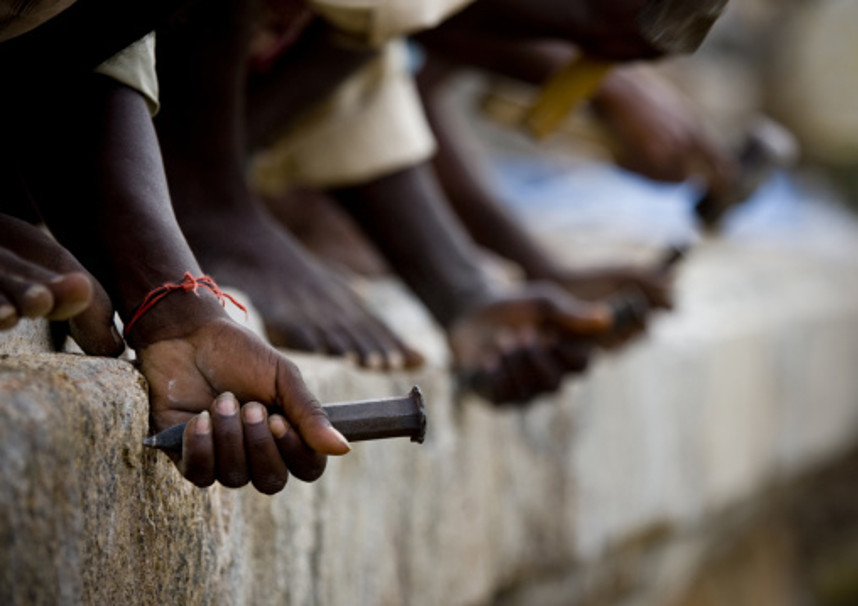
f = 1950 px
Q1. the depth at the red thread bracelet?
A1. about 1.28 m

